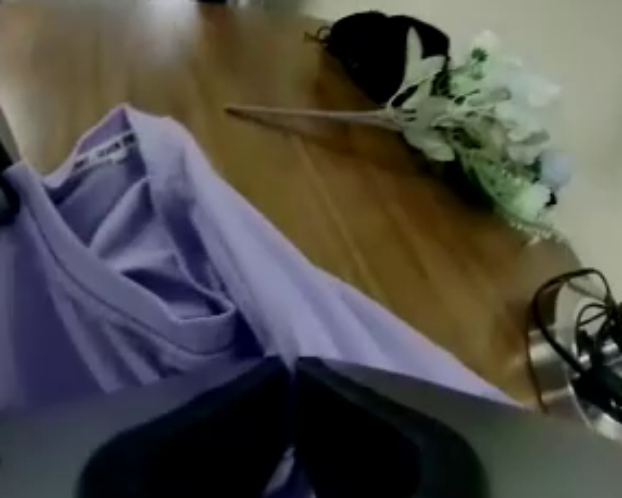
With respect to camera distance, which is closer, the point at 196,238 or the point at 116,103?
the point at 196,238

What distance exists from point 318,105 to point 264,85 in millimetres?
55

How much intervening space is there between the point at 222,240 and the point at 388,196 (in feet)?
0.509

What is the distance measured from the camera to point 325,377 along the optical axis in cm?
10.1

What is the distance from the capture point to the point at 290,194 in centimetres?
22.2

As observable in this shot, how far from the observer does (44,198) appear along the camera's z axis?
0.431 ft

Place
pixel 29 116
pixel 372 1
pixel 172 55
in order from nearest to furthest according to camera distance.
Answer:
pixel 29 116 → pixel 172 55 → pixel 372 1

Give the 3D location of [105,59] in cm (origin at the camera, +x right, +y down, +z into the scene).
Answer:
(-18.1, -16.1, 22.6)

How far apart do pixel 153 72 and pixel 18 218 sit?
0.175 m

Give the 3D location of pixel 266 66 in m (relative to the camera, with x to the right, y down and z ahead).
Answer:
(-0.044, -0.183, 0.295)

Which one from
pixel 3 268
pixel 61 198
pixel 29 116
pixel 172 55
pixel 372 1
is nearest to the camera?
pixel 3 268

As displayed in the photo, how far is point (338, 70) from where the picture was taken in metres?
0.339

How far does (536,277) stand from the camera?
0.897 ft

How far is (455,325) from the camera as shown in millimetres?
216

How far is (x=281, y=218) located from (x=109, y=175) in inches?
4.22

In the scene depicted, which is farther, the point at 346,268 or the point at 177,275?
the point at 346,268

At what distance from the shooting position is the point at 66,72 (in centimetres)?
20.4

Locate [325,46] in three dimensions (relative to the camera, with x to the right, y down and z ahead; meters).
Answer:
(0.020, -0.253, 0.363)

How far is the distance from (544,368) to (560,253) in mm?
160

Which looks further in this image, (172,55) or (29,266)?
(172,55)

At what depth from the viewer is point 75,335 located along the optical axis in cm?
12.8

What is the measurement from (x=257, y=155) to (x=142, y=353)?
155 millimetres

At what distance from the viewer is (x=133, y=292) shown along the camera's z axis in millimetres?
134
